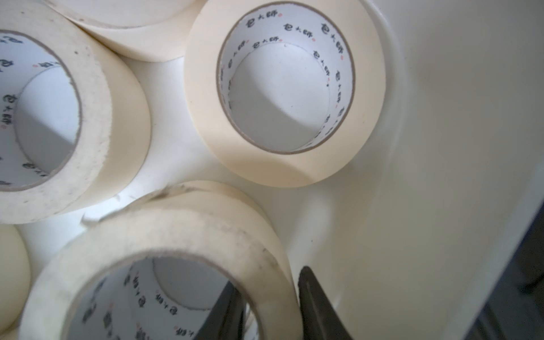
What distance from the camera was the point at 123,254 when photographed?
0.069 meters

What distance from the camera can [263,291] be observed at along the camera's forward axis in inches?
2.78

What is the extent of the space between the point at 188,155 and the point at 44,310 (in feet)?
0.317

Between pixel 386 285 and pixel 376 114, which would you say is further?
pixel 376 114

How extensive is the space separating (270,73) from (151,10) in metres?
0.077

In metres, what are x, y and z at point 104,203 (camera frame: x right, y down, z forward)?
(-0.125, 0.023, 0.143)

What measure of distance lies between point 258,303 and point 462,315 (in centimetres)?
7.1

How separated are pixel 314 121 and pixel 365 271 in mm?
98

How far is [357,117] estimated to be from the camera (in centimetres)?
11.4

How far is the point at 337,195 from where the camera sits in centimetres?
14.8

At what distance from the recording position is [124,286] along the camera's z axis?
108mm

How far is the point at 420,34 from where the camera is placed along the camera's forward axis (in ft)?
0.393

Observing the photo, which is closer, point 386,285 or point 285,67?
point 386,285

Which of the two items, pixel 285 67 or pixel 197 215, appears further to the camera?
pixel 285 67

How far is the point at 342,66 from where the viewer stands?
122 mm

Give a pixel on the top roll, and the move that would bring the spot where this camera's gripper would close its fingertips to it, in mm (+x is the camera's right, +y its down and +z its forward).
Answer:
(176,235), offset (-35, -28, -25)

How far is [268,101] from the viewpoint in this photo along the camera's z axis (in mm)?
145

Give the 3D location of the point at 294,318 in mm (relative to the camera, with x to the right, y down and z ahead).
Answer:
(9, 52, 72)
